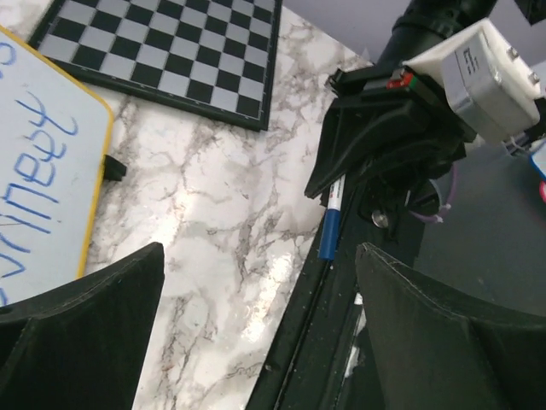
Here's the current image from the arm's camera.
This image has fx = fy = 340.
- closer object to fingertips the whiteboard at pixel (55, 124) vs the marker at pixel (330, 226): The marker.
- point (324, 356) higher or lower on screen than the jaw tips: Lower.
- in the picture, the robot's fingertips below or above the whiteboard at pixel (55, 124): Below.
